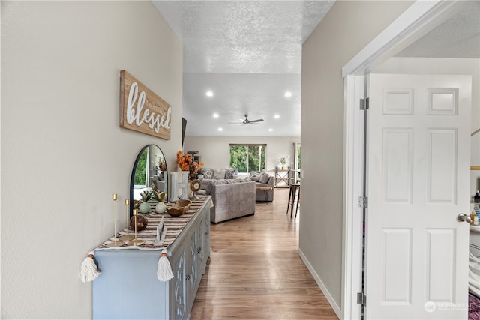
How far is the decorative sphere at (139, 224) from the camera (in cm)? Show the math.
Edge pixels: (129, 223), (147, 223)
True size ≈ 13.3 cm
Apparent size = 147 − 129 = 18 px
Focal length ≈ 230 px
Distance from the camera = focal length × true size / apparent size = 230 × 13.3 / 18 = 169.9 cm
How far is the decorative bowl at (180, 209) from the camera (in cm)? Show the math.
Edge pixels: (168, 214), (190, 201)
True size ≈ 23.6 cm
Apparent size = √((190 − 168)² + (214 − 201)²) = 26 px
Distance from the camera = focal length × true size / apparent size = 230 × 23.6 / 26 = 208.8 cm
